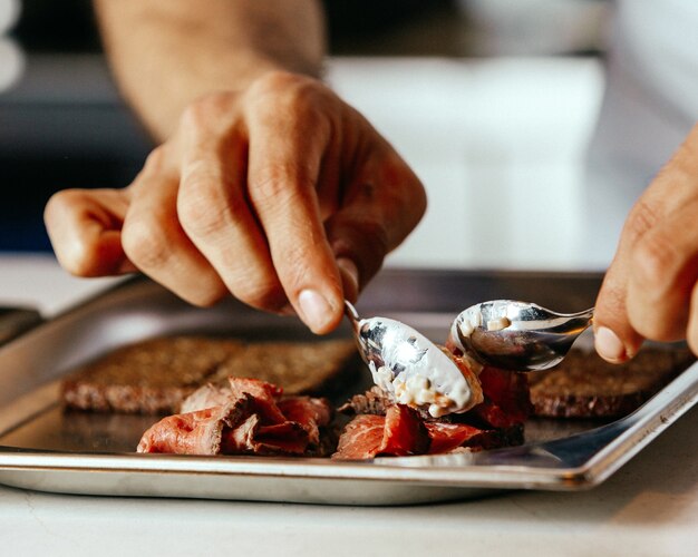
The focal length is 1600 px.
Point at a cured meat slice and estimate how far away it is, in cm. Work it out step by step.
Pixel: (240, 422)
Endpoints: (144, 433), (331, 413)
Apparent span = sqrt((331 - 144)**2 + (433 - 413)**2) = 188 px
Actual span ~ 5.8 cm
Depth = focal length * actual span / apparent span = 1600 * 5.8 / 188 = 49.4 cm
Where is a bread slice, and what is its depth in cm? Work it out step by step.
Pixel: (199, 368)
Endpoints: (62, 386), (355, 354)
Apparent span = sqrt((355 - 62)**2 + (386 - 354)**2) = 295 px
Actual span ~ 11.3 cm
Depth = focal length * actual span / apparent span = 1600 * 11.3 / 295 = 61.3 cm
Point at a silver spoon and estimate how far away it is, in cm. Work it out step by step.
Pixel: (517, 334)
Endpoints: (451, 333), (583, 331)
Apparent span = sqrt((583 - 451)**2 + (333 - 331)**2) = 132 px
Actual span ~ 4.1 cm
Depth = focal length * actual span / apparent span = 1600 * 4.1 / 132 = 49.7 cm
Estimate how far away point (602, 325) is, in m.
0.454
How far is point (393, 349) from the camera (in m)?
0.482
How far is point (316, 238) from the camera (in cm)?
52.7
